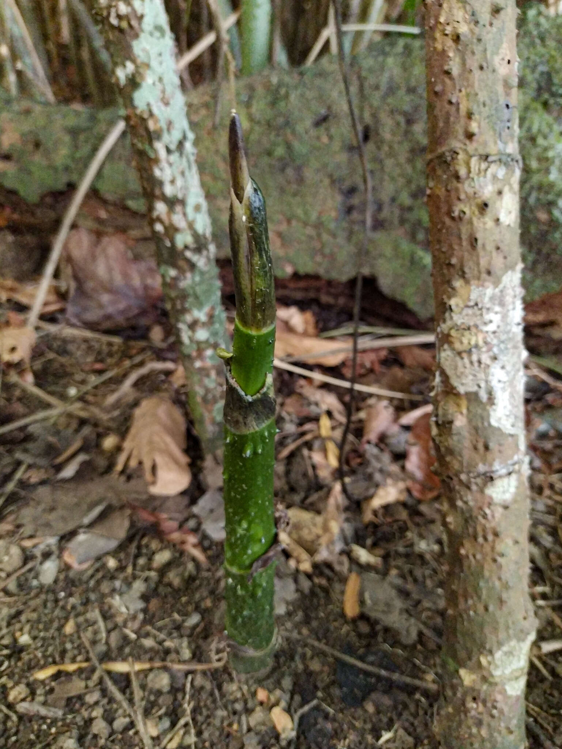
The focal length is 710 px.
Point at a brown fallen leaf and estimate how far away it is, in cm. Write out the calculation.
Position in the image: (109, 282)
Opposite edges: (69, 234), (144, 324)
Apparent size = √((144 − 69)² + (324 − 234)²) = 117 px
Actual size ≈ 11.9 cm
Depth = focal length × actual size / apparent size = 710 × 11.9 / 117 = 72.2 cm
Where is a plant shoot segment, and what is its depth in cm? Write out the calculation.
Position in the image: (250, 426)
Opposite edges: (235, 115), (250, 669)
Apparent size = √((250 − 235)² + (669 − 115)²) = 554 px
Actual size ≈ 30.4 cm
Depth = focal length × actual size / apparent size = 710 × 30.4 / 554 = 39.0 cm
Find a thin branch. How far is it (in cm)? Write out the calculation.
Position in the image: (92, 175)
Opposite edges: (27, 323), (238, 11)
Apparent size = √((238 − 27)² + (323 − 11)²) = 377 px
Actual size ≈ 37.0 cm
Depth = focal length × actual size / apparent size = 710 × 37.0 / 377 = 69.7 cm
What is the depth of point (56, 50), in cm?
81.0
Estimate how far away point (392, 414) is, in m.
0.641
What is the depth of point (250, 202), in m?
0.323
